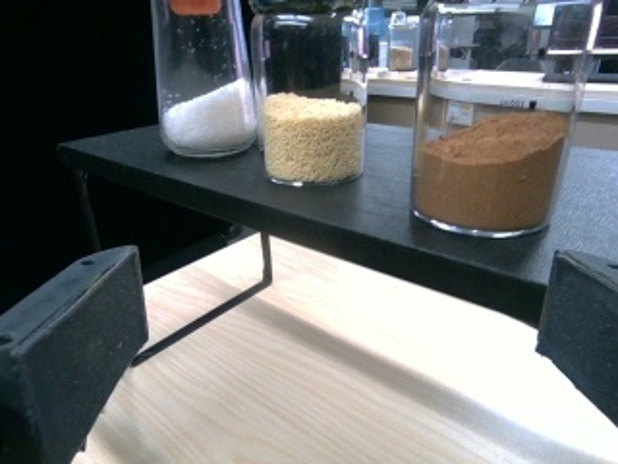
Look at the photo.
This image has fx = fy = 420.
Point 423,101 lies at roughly 6.4 in from the camera.
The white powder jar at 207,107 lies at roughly 10.2 in from the camera.
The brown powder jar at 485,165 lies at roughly 6.0 in from the camera.
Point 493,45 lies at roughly 5.4 in from the camera.
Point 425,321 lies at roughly 18.4 in from the camera.
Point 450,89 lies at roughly 5.9 in from the camera.
